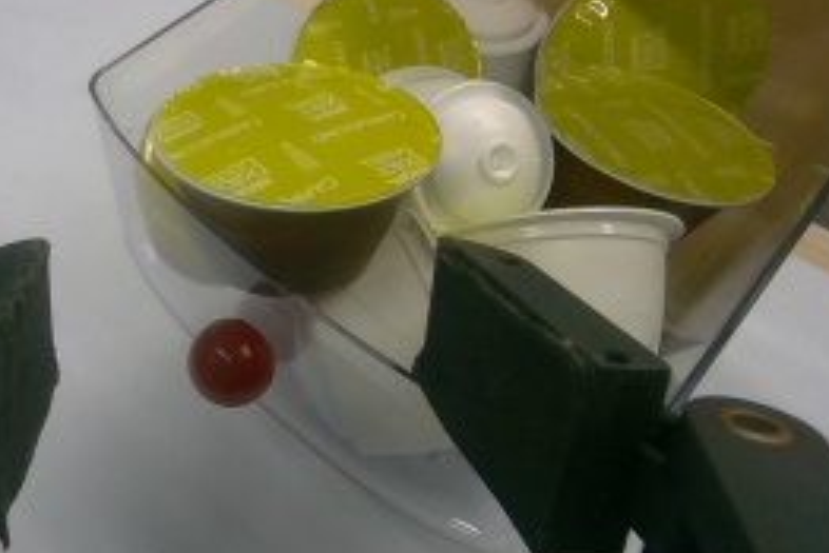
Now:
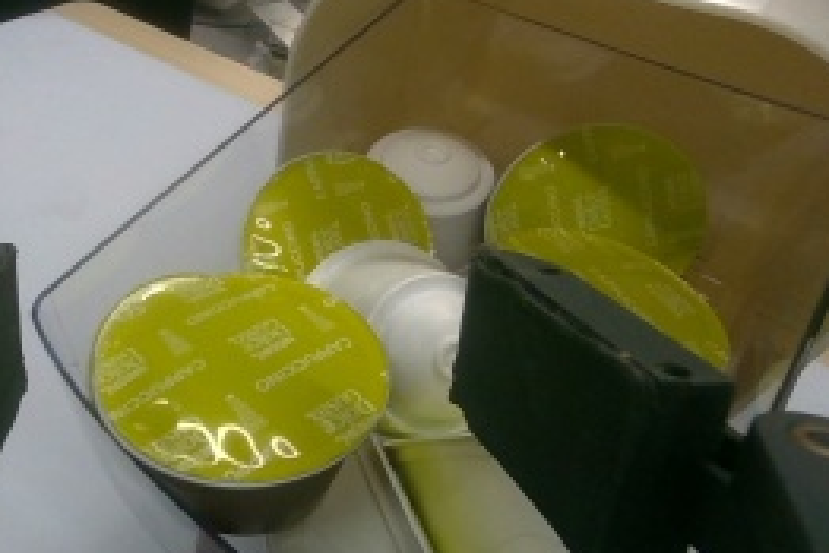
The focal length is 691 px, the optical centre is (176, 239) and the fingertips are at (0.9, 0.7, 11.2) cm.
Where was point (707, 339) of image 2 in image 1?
[753, 166]
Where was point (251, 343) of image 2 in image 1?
[307, 109]
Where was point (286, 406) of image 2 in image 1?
[340, 154]
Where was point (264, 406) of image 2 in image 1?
[318, 152]
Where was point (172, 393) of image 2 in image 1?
[229, 141]
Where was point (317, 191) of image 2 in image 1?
[372, 14]
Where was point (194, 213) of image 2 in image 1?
[246, 25]
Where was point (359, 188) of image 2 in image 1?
[413, 14]
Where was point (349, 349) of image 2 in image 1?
[403, 119]
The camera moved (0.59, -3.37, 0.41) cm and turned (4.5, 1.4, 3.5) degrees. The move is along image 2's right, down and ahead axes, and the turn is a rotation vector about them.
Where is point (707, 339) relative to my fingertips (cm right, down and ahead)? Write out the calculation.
Same point in image 1: (753, 166)
Lens distortion: small
Without the rotation = (753, 166) rotated by (-4.5, -1.4, -3.5) degrees = (717, 188)
Shift in y = 188 - 339 = -151 px
Pixels from centre = 188 - 239 = -51 px
Depth = (focal length * move down - pixels from centre * move ahead) / shift = (691 * (-3.37) - (-51) * 0.41) / (-151) = (-2328.67 - (-20.91)) / (-151) = -2307.76 / (-151) = 15.3 cm
Right of the camera ≈ 11.9 cm
Down from the camera ≈ 2.3 cm
Offset = (right, down, depth) - fingertips = (11.9, 2.3, 15.3) - (0.9, 0.7, 11.2) = (11.0, 1.6, 4.1) cm
Would closing now pinch that exact spot? no
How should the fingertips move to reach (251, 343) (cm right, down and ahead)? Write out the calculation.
Same point in image 1: (307, 109)
Lens distortion: small
Without the rotation = (307, 109) rotated by (-4.5, -1.4, -3.5) degrees = (282, 158)
Shift in y = 158 - 343 = -185 px
Pixels from centre = 158 - 239 = -81 px
Depth = (focal length * move down - pixels from centre * move ahead) / shift = (691 * (-3.37) - (-81) * 0.41) / (-185) = (-2328.67 - (-33.21)) / (-185) = -2295.46 / (-185) = 12.4 cm
Right of the camera = (x - centre x) * depth / focal length = (251 - 176) * 12.4 / 691 = 1.3 cm
Down from the camera = (y - centre y) * depth / focal length = (343 - 239) * 12.4 / 691 = 1.9 cm
Offset = (right, down, depth) - fingertips = (1.3, 1.9, 12.4) - (0.9, 0.7, 11.2) = (0.4, 1.2, 1.2) cm
Would closing now pinch that exact spot? maybe
